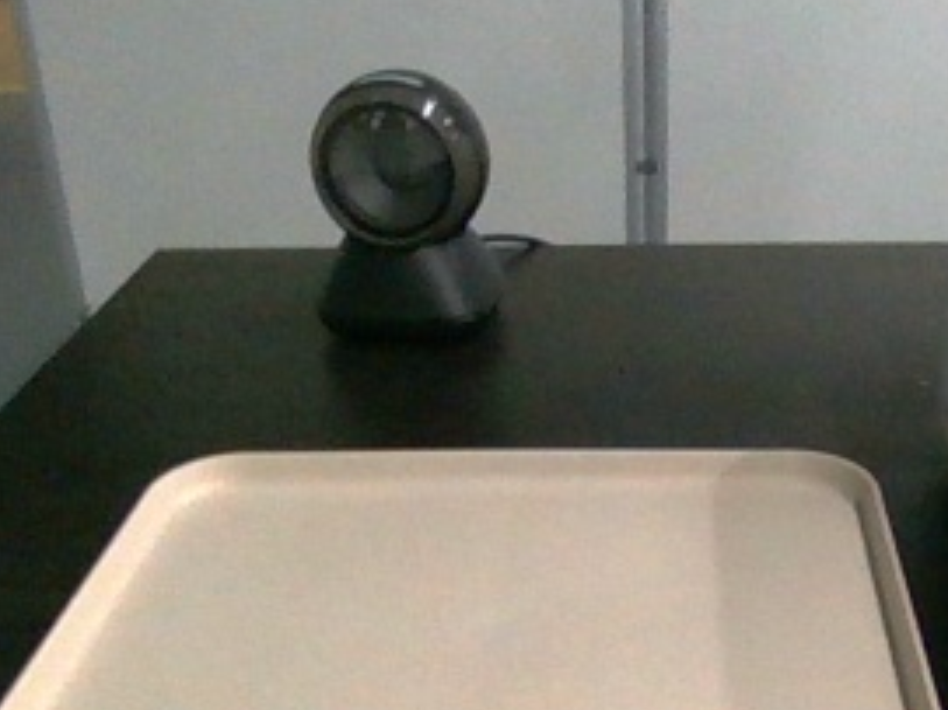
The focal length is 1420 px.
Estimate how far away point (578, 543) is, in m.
0.557
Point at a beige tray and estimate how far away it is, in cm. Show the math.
Location: (306, 624)
Endpoints: (57, 624), (911, 624)
Apparent size = 911 - 57 = 854 px
Real size ~ 29.8 cm
Depth = focal length * real size / apparent size = 1420 * 29.8 / 854 = 49.6 cm
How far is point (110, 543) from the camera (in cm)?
56.9
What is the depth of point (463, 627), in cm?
51.0
